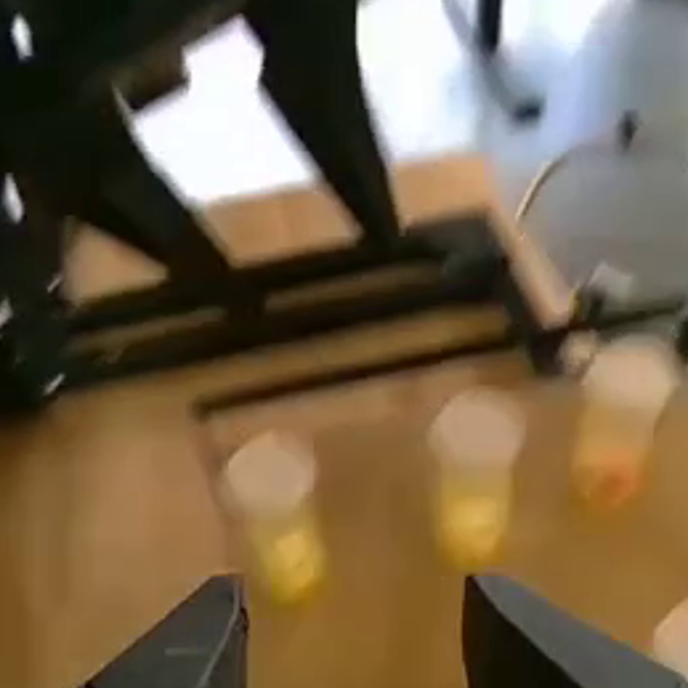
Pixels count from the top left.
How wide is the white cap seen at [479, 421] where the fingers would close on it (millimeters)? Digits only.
29
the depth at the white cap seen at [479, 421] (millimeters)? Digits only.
272
